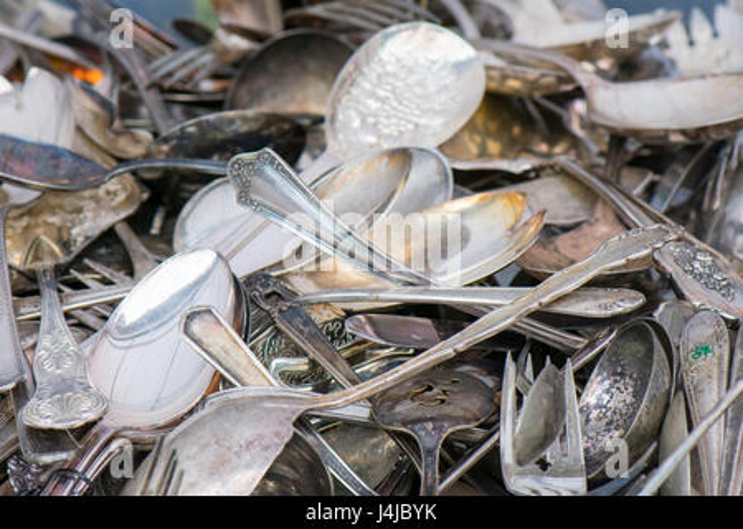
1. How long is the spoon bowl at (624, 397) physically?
2.1 inches.
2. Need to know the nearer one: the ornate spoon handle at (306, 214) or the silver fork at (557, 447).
The silver fork.
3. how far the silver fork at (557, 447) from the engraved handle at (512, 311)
2.0 inches.
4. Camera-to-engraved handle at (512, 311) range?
14.6 inches.
